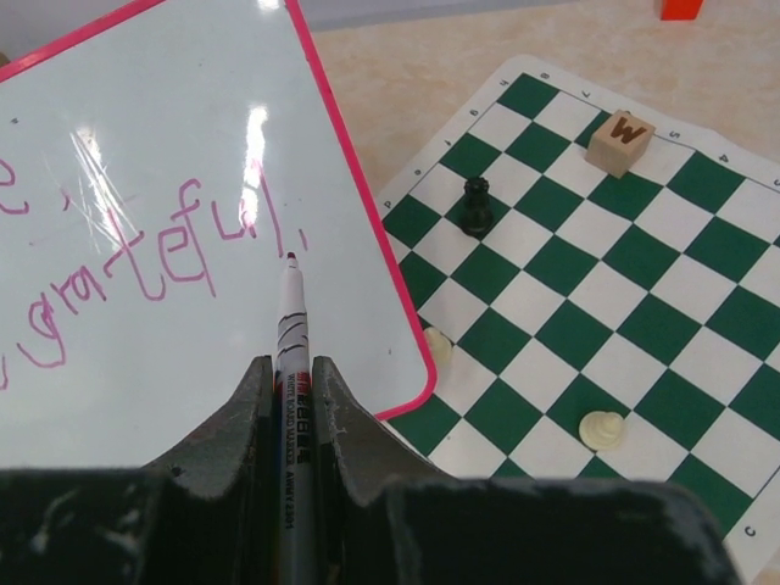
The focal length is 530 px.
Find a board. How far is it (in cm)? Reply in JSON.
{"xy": [48, 234], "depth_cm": 30.7}
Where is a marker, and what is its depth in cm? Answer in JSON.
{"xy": [299, 512], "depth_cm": 10.6}
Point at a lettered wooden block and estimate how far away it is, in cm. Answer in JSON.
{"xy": [618, 143], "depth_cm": 36.9}
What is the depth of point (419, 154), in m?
0.45
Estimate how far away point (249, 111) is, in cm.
28.1
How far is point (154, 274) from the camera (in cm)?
31.5
